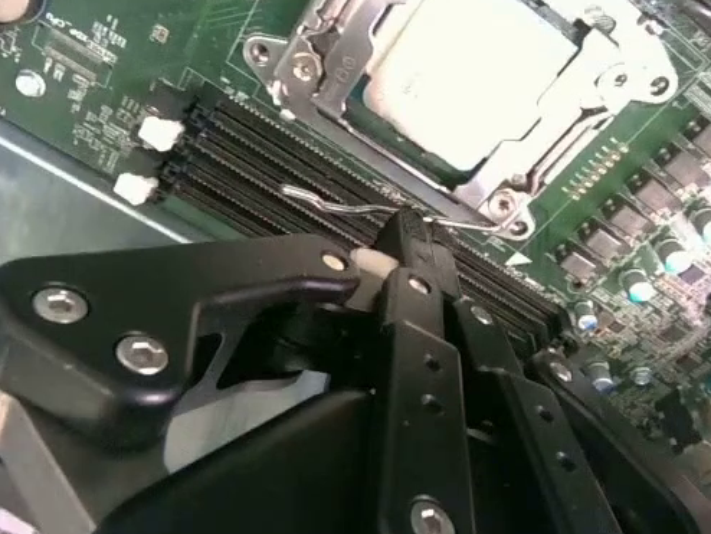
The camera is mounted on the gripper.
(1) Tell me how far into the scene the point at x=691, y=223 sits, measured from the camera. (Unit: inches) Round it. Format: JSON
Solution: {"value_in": 7}
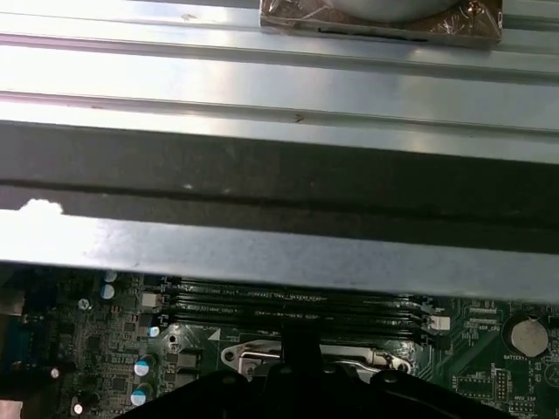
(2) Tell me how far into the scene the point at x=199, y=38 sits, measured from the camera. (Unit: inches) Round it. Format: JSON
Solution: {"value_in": 9}
